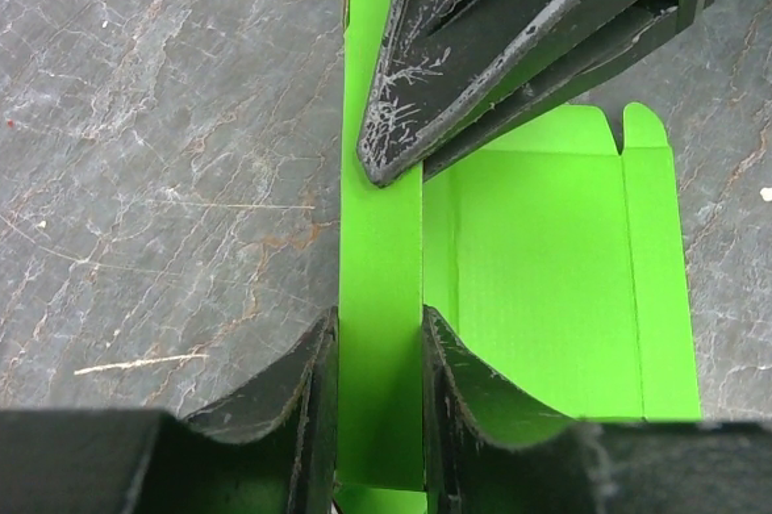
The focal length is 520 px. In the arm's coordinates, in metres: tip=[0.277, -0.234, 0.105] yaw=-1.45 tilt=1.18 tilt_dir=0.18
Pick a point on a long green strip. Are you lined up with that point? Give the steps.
Long green strip: at (382, 300)
Spot straight below the gripper: (380, 322)
Offset right in the picture ≈ 0.003 m
Offset up in the picture ≈ 0.003 m
Picture right, in the arm's axes = (cos(yaw), sin(yaw)) = (cos(-1.45), sin(-1.45)) = (0.121, -0.993)
Picture up, in the arm's axes = (-sin(yaw), cos(yaw)) = (0.993, 0.121)
Move = offset right · picture right + offset up · picture up = 0.003 · (0.121, -0.993) + 0.003 · (0.993, 0.121) = (0.003, -0.003) m
Goal = tip + move = (0.277, -0.234) + (0.003, -0.003) = (0.280, -0.237) m
Length of the move = √(0.003² + (-0.003)²) = 0.004 m
Lined up (within 0.02 m)? 0.004 < 0.02, so yes
